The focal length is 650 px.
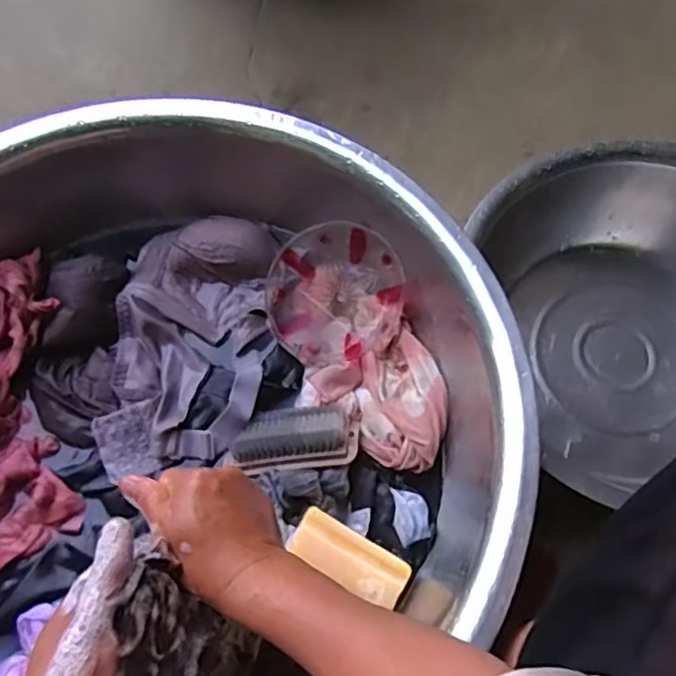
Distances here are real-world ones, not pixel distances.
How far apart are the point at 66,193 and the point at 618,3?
855 millimetres

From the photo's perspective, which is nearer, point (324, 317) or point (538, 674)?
point (538, 674)

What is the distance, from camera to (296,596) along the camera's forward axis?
1.239ft

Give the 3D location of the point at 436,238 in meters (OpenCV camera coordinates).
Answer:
(0.095, -0.096, 0.626)

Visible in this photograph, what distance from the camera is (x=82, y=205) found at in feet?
2.411

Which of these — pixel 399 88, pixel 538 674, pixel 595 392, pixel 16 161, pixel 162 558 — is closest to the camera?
pixel 538 674

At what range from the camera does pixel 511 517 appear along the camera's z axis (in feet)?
1.691

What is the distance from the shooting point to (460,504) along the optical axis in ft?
1.927

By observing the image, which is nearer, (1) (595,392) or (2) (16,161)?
(2) (16,161)

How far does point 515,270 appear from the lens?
0.779 m

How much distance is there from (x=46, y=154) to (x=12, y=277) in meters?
0.133

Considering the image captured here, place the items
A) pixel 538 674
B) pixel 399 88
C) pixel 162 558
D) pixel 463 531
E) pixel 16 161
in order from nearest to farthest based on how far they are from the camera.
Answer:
pixel 538 674 → pixel 162 558 → pixel 463 531 → pixel 16 161 → pixel 399 88

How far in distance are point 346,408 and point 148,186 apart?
35.6 centimetres

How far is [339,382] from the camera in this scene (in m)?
0.660

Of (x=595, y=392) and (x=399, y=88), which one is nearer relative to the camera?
(x=595, y=392)

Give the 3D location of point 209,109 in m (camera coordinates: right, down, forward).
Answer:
(-0.133, -0.237, 0.676)

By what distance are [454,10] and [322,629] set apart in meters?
0.945

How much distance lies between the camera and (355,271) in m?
0.710

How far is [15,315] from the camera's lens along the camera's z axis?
26.05 inches

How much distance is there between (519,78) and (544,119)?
83 mm

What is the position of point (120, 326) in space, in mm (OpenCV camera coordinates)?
(-228, -12, 684)

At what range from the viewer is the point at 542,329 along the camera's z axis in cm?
77.6

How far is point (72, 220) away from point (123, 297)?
0.126 m
